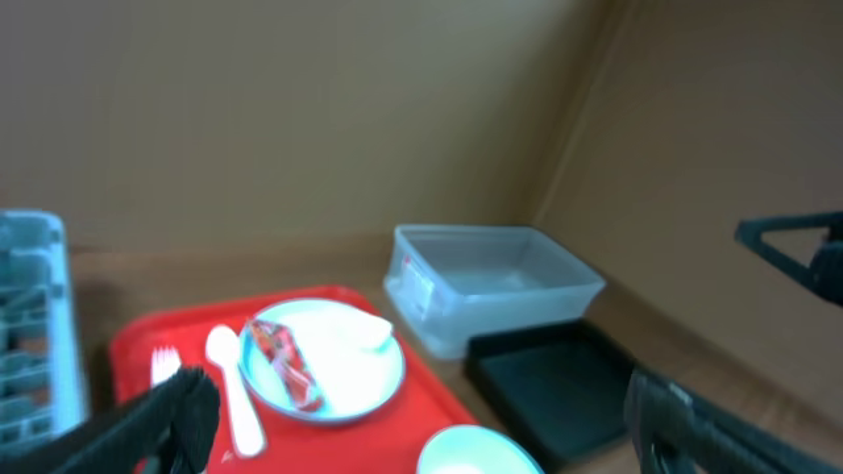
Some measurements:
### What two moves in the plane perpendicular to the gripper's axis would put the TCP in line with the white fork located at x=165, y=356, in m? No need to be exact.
Left: 0.26 m; down: 0.23 m.

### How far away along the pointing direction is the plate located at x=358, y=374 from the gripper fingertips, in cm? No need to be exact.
Approx. 30 cm.

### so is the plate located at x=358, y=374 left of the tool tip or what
Yes.

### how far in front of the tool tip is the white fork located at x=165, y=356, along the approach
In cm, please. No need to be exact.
Approx. 26 cm.

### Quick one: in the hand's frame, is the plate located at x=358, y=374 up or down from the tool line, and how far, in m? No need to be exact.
Down: 0.28 m.

